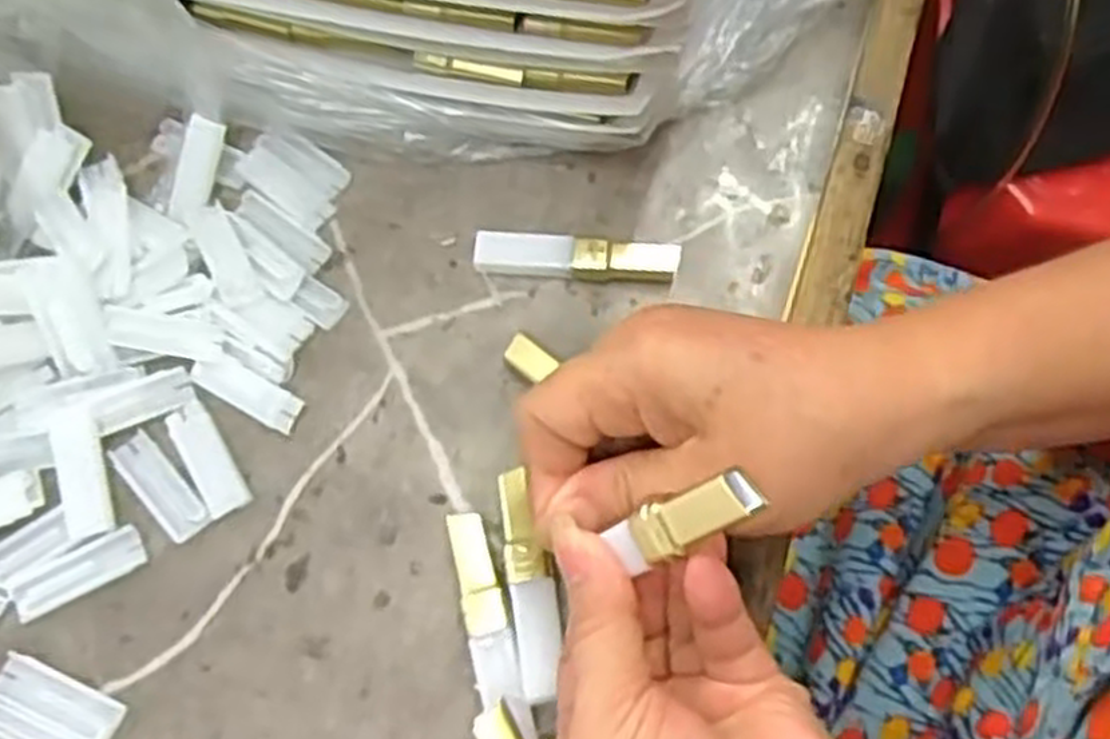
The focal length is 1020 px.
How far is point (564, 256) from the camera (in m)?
0.38
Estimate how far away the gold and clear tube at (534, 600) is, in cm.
33.3
